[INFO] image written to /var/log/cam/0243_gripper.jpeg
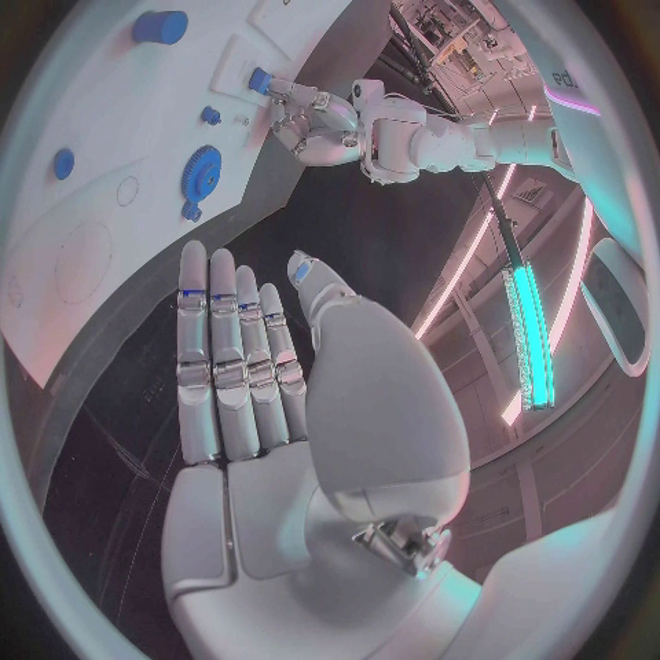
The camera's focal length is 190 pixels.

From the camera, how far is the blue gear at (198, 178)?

159 mm

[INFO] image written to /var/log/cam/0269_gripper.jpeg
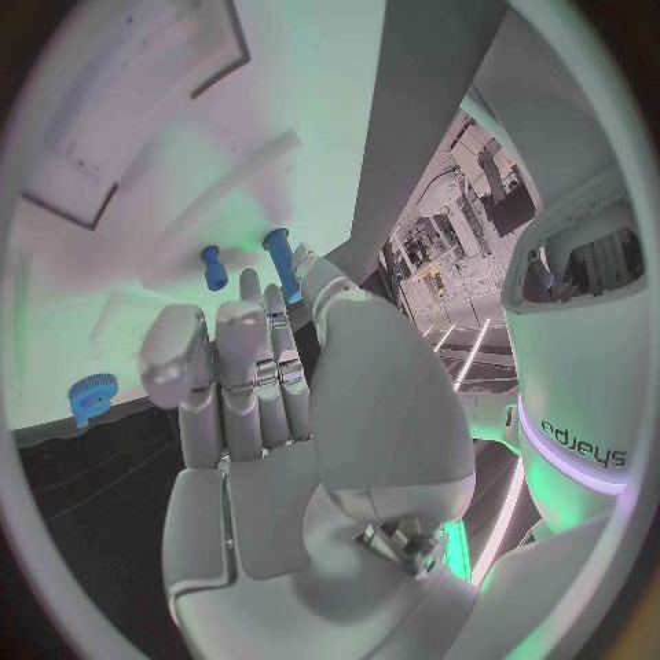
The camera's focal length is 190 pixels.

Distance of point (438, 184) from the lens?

1633 mm

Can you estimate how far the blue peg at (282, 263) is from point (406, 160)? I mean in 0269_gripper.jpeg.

153 mm

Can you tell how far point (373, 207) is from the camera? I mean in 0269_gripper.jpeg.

199 mm

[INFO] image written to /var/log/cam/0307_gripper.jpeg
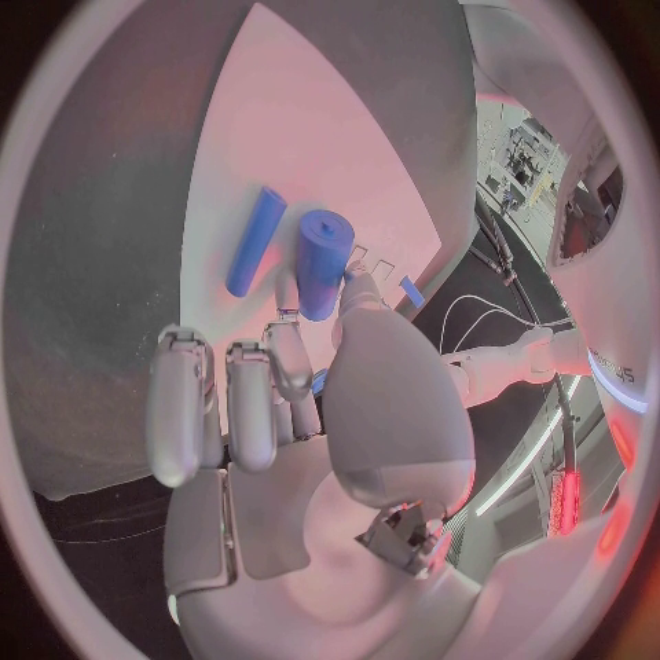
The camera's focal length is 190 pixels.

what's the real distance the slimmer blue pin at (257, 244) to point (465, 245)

653 mm

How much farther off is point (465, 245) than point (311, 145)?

395 mm

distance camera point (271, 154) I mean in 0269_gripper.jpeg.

76 mm

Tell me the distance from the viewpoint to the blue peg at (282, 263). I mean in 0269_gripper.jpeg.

123 mm

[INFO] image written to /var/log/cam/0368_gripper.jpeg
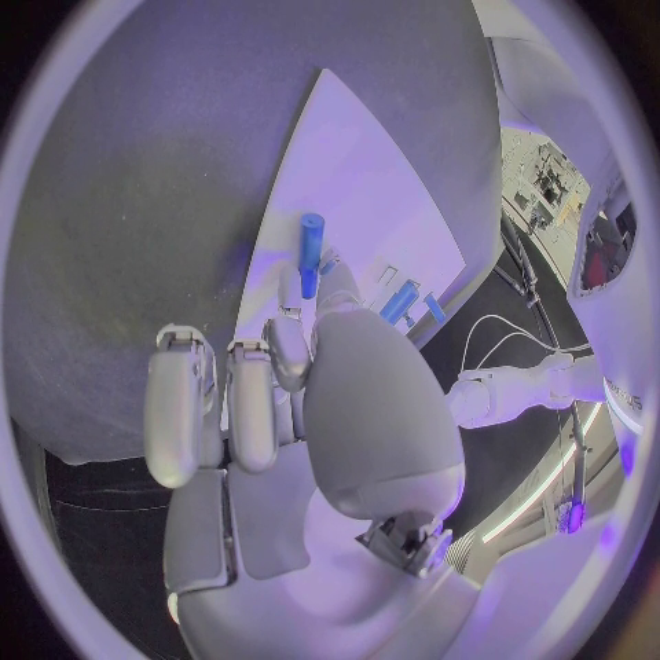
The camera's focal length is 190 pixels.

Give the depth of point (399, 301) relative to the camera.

195 mm

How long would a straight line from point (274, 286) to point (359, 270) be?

79 mm

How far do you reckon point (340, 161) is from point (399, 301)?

140 mm

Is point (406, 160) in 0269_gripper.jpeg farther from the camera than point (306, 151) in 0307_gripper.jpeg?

yes

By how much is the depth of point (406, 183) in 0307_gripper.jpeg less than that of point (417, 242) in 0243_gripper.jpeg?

850 mm

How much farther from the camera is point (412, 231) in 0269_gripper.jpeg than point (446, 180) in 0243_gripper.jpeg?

2071 mm

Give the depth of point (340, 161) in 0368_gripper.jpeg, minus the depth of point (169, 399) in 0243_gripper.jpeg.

-460 mm

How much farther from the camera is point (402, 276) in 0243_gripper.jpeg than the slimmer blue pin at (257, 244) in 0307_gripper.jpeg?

1014 mm

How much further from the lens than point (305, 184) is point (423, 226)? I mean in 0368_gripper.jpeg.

70 mm

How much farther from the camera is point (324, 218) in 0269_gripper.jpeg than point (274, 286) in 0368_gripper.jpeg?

25 mm

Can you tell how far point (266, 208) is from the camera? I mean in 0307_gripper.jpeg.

78 mm

